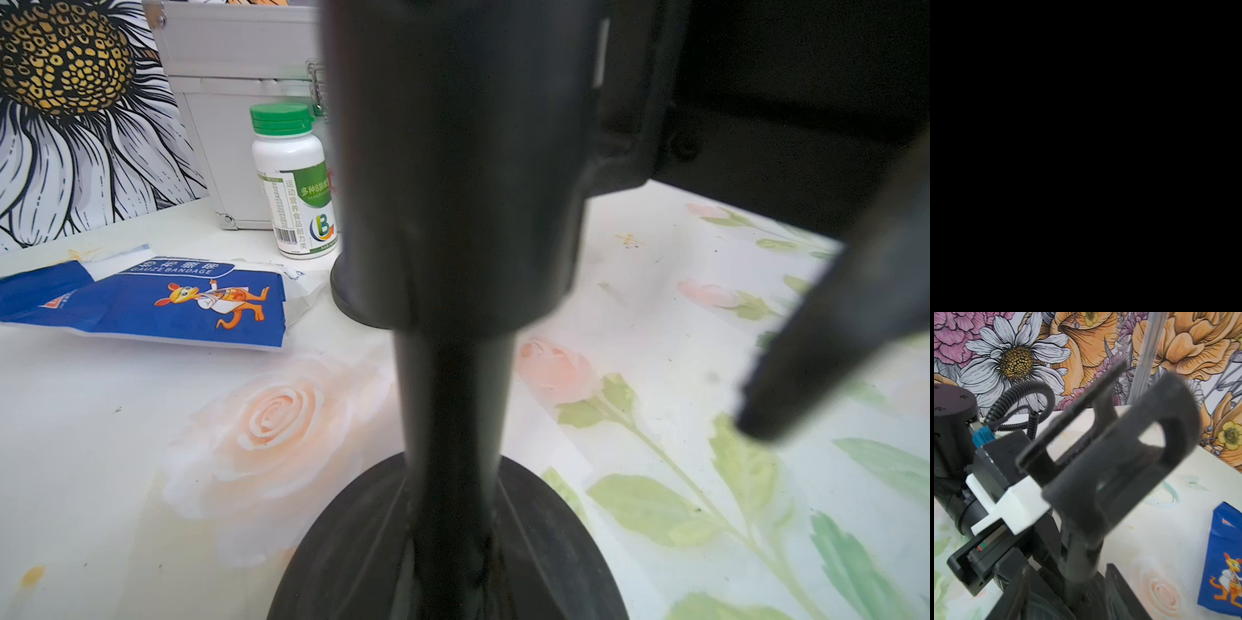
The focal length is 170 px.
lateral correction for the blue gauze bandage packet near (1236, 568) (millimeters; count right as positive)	196
